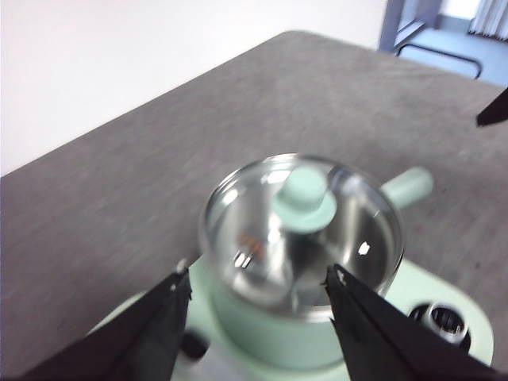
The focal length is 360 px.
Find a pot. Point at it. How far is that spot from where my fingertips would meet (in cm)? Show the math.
Where the fingertips would meet: at (262, 277), depth ≈ 12.3 cm
Pot: at (268, 252), depth ≈ 32.7 cm
Ahead = object depth - fingertip depth = 32.7 - 12.3 = 20.4 cm
Right of the fingertips ≈ 0.7 cm
Down from the fingertips ≈ 2.6 cm
Distance = √(ahead² + right² + down²) = √(20.4² + 0.7² + 2.6²) = 20.6 cm
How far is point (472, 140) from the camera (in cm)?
60.3
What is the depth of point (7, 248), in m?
0.455
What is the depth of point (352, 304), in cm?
9.5
